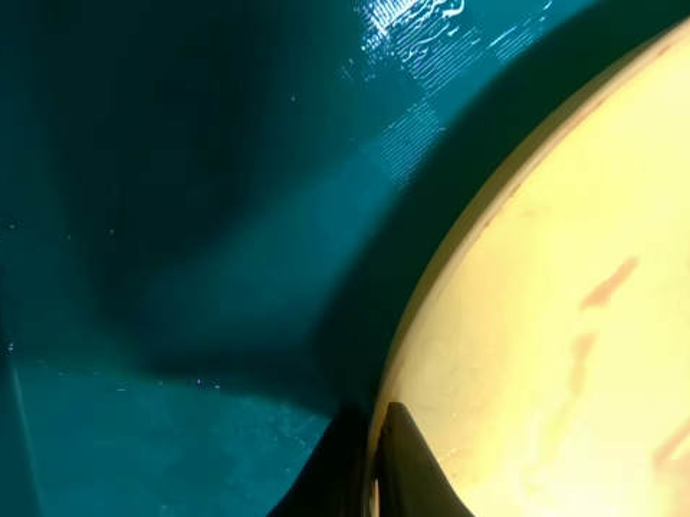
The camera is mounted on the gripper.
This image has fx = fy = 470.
**Is the yellow plate at 643,250 positioned to the left or right of the gripper in this frame?**
right

**How far forward until the jaws are level with the yellow plate at 643,250? (in millimetres) Leave out the unit.**
19

